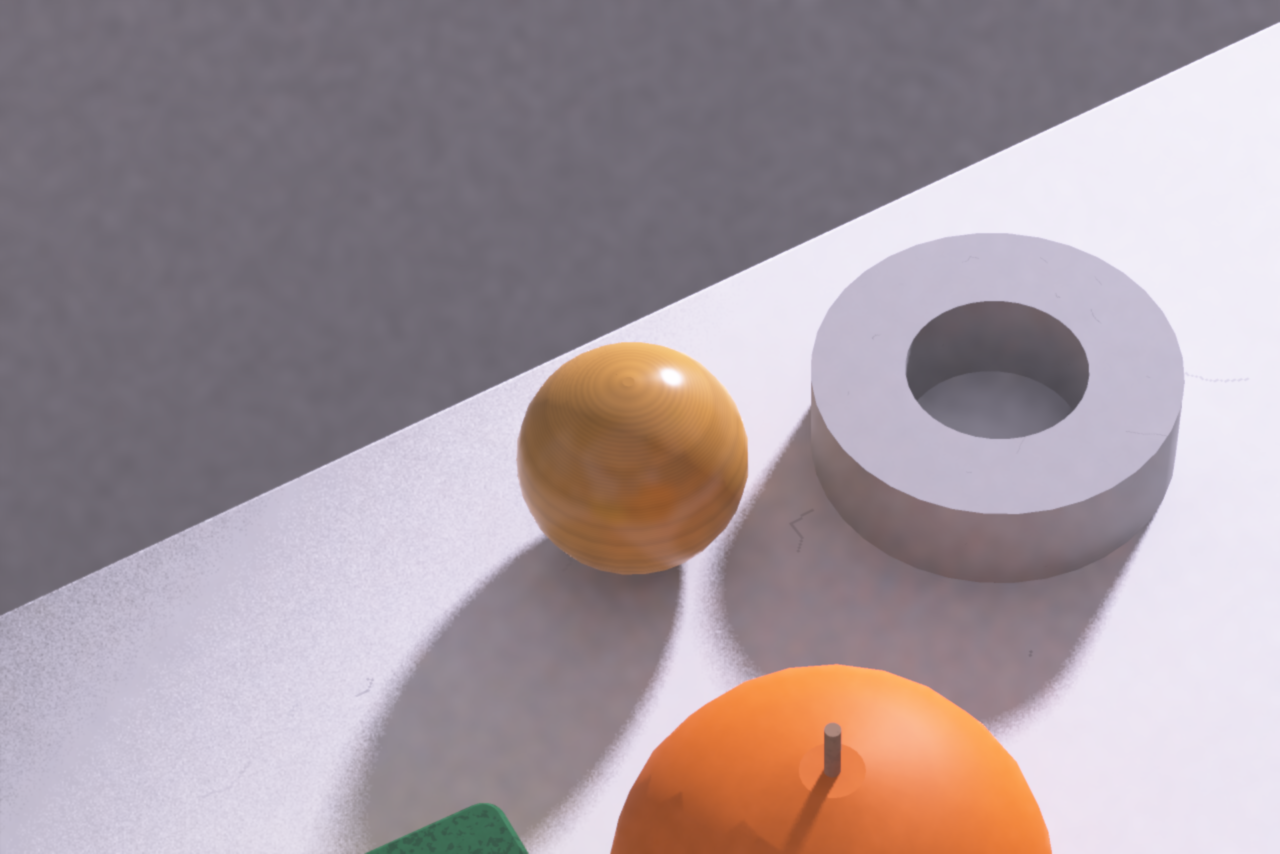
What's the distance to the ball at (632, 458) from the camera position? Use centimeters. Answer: 61.4 centimeters.
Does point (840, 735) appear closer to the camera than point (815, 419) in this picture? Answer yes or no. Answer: Yes.
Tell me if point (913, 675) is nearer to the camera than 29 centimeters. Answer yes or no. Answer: No.
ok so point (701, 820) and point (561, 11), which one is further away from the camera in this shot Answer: Point (561, 11).
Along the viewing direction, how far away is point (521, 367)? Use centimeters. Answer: 118.3 centimeters.
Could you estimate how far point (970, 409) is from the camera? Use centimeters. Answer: 66.4 centimeters.
